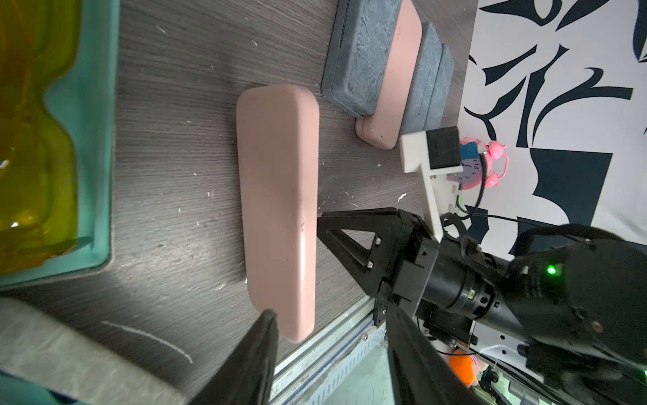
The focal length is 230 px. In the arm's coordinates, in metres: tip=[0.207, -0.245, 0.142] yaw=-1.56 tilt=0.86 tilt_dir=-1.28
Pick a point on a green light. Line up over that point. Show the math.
Green light: pixel (552, 269)
Where the gripper would land: (208, 235)
Offset right in the picture ≈ 0.113 m
Offset up in the picture ≈ 0.000 m
Picture right, in the arm's axes = (cos(yaw), sin(yaw)) = (cos(-1.56), sin(-1.56)) = (0.011, -1.000)
Picture up, in the arm's axes = (-sin(yaw), cos(yaw)) = (1.000, 0.011)
Move = offset right × picture right + offset up × picture up = 0.113 × (0.011, -1.000) + 0.000 × (1.000, 0.011) = (0.001, -0.113) m
Goal = tip + move = (0.207, -0.245) + (0.001, -0.113) = (0.208, -0.358) m
Length of the move = √(0.001² + (-0.113)²) = 0.113 m
Lined up to begin with (within 0.02 m)? 0.113 ≥ 0.02, so no
